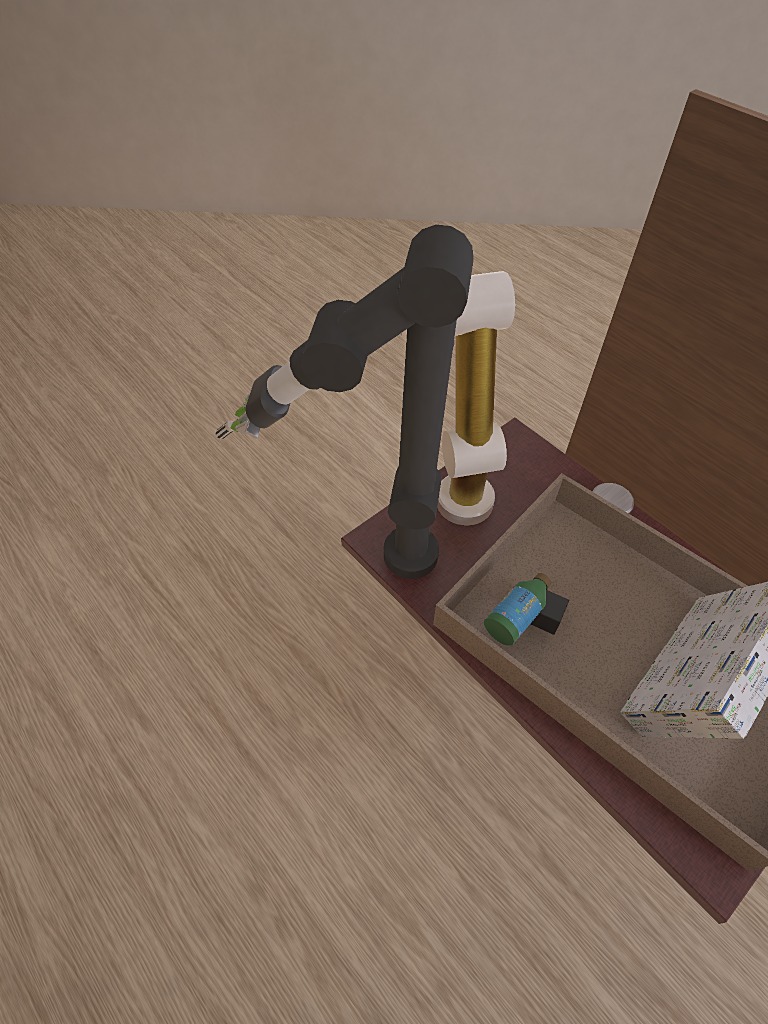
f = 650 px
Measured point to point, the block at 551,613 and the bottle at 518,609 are 9 cm apart.
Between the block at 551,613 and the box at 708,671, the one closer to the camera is the box.
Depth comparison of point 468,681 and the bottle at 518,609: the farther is point 468,681.
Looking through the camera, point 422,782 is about 170 cm away.
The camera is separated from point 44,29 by 273 cm.
